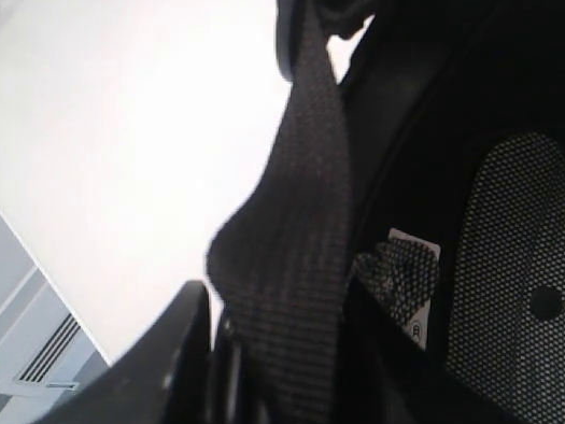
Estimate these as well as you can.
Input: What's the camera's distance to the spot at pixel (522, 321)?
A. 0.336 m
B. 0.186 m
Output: B. 0.186 m
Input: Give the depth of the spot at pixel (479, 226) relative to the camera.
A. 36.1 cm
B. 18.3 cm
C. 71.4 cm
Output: B. 18.3 cm
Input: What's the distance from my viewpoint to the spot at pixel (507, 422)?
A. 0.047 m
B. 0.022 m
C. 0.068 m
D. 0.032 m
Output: C. 0.068 m
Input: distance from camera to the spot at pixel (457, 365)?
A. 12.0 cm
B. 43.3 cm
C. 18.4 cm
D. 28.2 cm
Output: C. 18.4 cm
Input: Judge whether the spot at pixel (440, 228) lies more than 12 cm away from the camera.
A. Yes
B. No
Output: A. Yes
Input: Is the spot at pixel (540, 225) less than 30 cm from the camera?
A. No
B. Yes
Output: B. Yes
